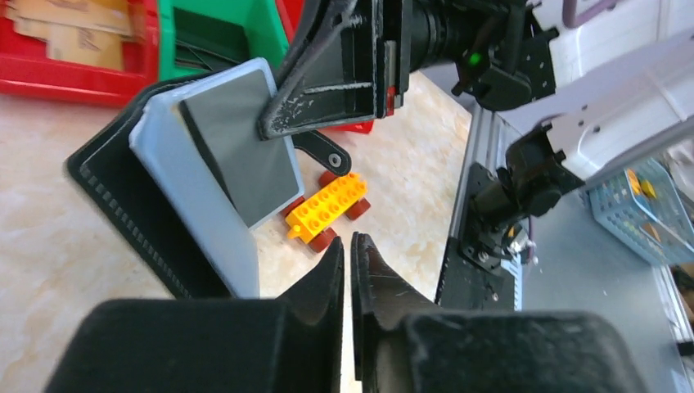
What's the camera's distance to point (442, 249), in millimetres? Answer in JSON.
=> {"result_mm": 455}
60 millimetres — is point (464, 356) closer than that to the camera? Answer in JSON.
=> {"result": true}
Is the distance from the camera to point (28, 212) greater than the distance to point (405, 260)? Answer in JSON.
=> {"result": false}
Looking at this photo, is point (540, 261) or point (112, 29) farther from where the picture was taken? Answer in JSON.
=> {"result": "point (540, 261)"}
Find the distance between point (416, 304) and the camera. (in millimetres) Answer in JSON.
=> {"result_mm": 77}
